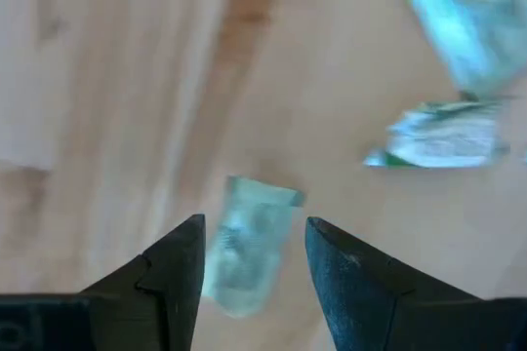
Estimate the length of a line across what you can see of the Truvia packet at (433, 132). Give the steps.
Physical span ≈ 2.5 cm
Edge pixels: (433, 102), (435, 166)
Span in pixels = √((435 - 433)² + (166 - 102)²) = 64 px
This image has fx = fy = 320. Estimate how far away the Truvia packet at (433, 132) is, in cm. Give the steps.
Depth = focal length × physical span / span in pixels = 320 × 2.5 / 64 = 12.5 cm
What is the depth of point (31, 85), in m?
0.101
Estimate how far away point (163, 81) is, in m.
0.106
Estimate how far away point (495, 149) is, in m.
0.134
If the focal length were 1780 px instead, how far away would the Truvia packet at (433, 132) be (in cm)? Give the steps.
Depth = focal length × physical span / span in pixels = 1780 × 2.5 / 64 = 69.5 cm
